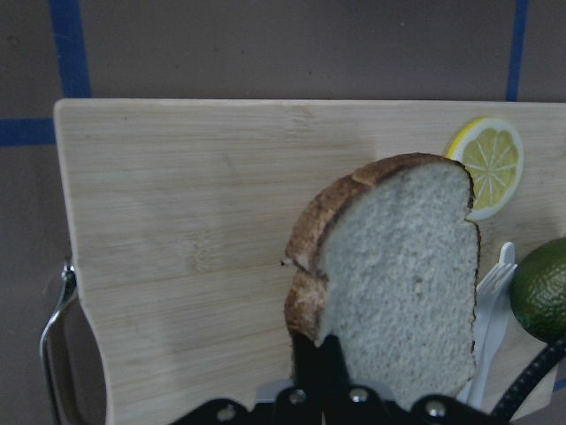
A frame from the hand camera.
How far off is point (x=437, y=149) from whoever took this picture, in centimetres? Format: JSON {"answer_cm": 22.4}
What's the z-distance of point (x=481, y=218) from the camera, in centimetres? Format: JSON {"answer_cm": 24.6}
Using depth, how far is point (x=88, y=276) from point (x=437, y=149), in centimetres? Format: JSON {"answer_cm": 18.2}
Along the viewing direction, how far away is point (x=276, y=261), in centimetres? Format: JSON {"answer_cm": 19.8}
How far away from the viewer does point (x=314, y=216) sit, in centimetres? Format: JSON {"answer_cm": 14.3}
